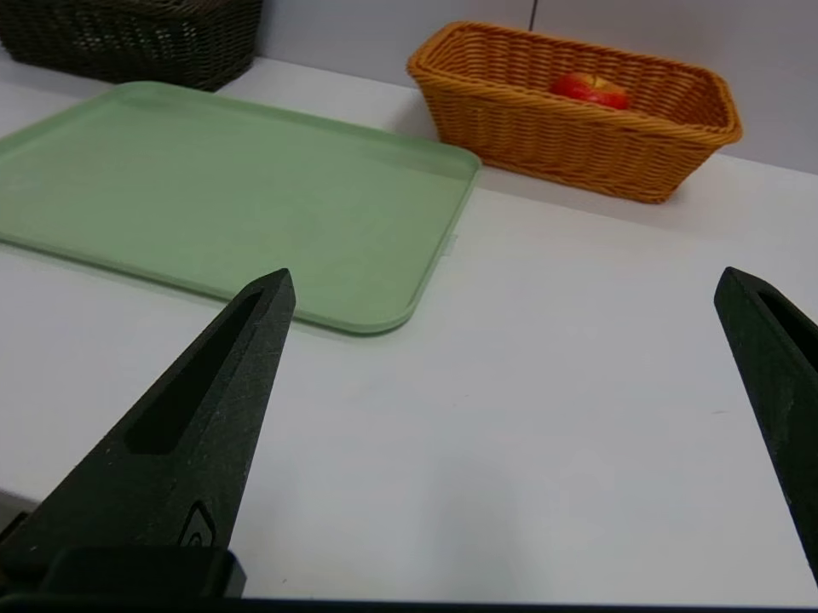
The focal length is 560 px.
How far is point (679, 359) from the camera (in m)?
0.36
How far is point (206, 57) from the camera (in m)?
0.55
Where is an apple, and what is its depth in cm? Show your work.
Position in the image: (589, 88)
Endpoints: (556, 81), (628, 98)
Apparent size = √((628 - 556)² + (98 - 81)²) = 74 px
True size ≈ 6.8 cm
Depth = focal length · true size / apparent size = 560 · 6.8 / 74 = 51.5 cm
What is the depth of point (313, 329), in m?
0.34
